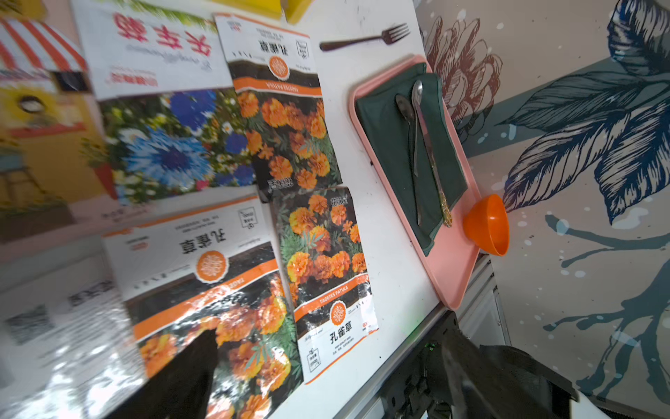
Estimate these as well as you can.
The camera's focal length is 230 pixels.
### Which is nearer to the camera, would you say: the spot at pixel (57, 405) or the spot at pixel (394, 244)?
A. the spot at pixel (394, 244) B. the spot at pixel (57, 405)
B

### Work out how far the spot at pixel (184, 194) is from the camera's viewpoint.
A. 19.0 centimeters B. 74.2 centimeters C. 37.6 centimeters D. 9.6 centimeters
A

### What is the depth value of the spot at pixel (572, 252)?
A. 44.5 centimeters B. 30.2 centimeters
A

### Distance, the spot at pixel (572, 252) to the spot at pixel (184, 194)?
A. 63.8 centimeters B. 92.4 centimeters C. 133.8 centimeters
A

